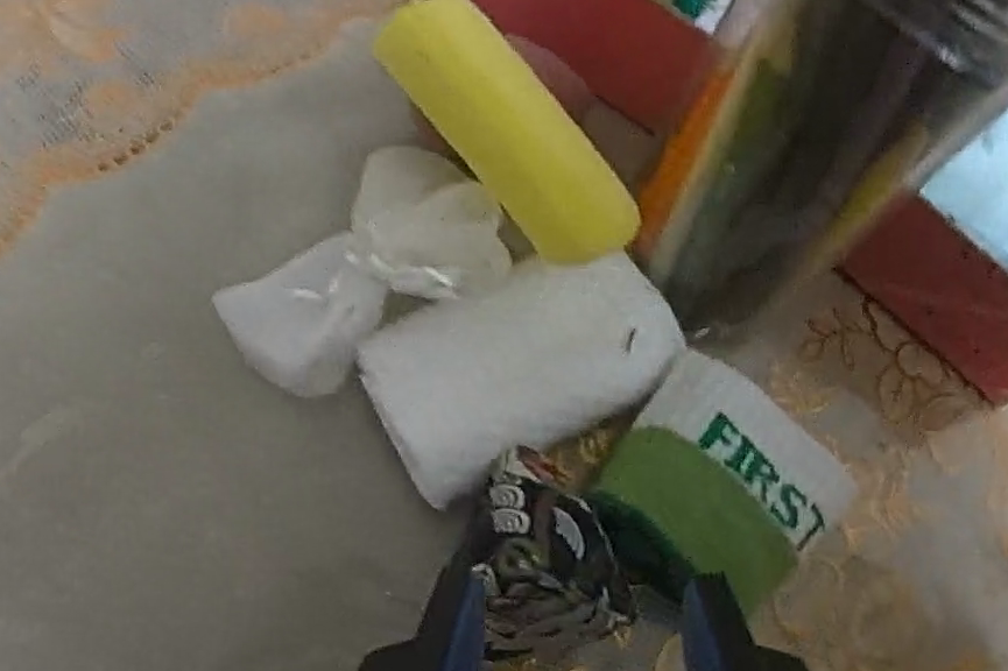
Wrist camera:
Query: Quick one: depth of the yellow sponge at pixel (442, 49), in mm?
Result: It's 124 mm away.
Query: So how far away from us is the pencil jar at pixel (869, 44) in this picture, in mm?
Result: Depth: 105 mm.
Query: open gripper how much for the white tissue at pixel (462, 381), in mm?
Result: 39 mm wide.
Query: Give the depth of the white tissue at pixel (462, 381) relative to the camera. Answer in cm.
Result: Roughly 16.2 cm from the viewpoint.
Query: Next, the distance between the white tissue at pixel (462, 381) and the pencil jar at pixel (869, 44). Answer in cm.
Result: My estimate is 11.1 cm.
